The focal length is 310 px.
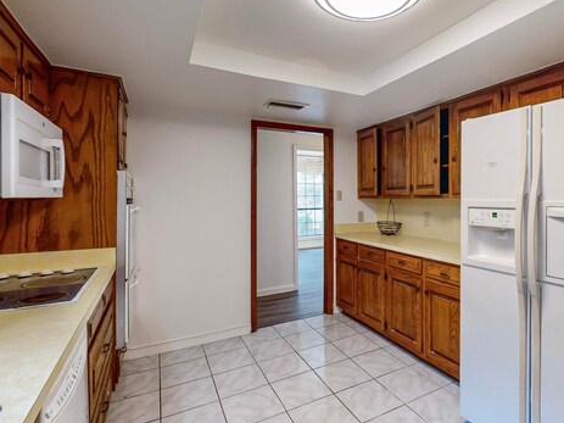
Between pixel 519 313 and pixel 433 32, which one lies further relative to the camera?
pixel 433 32

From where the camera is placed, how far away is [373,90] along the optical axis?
227 cm

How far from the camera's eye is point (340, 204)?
3502 mm

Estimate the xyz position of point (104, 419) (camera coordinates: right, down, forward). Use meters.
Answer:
(-0.97, 1.14, 1.69)

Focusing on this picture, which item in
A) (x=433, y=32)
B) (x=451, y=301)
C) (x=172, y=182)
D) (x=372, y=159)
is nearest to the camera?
(x=433, y=32)

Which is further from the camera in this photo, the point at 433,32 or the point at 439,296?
the point at 439,296

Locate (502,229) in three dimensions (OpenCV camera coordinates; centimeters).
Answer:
(115, 9, 160)

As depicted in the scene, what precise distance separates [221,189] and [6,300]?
1.77m

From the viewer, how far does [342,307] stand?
133 inches

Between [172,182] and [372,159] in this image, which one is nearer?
[172,182]

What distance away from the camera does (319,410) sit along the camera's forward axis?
1.91 m

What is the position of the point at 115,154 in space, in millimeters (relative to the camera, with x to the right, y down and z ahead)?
(-1079, -371, 1976)

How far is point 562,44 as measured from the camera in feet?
5.18

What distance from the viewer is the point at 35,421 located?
733 mm

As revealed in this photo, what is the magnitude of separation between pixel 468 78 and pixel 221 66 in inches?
64.0

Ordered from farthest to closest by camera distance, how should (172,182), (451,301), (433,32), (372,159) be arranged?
(372,159), (172,182), (451,301), (433,32)

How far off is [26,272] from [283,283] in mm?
3030

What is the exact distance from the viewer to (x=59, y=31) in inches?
57.7

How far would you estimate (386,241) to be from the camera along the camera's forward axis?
287cm

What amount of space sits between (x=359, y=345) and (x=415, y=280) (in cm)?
79

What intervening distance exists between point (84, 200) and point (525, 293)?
2464 mm

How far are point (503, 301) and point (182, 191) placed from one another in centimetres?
241

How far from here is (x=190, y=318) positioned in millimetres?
2779
